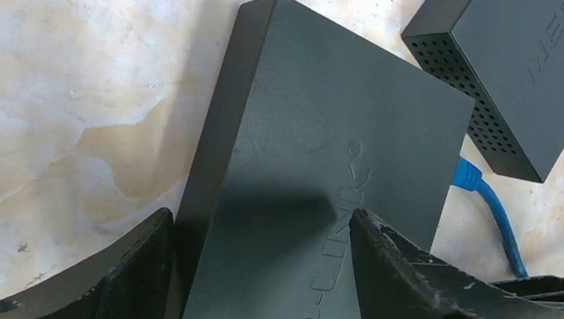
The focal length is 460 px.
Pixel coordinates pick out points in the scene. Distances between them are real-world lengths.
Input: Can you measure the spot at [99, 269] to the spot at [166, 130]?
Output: 6.4 centimeters
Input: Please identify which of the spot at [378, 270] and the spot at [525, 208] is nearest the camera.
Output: The spot at [378, 270]
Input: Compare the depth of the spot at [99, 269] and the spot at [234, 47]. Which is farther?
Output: The spot at [234, 47]
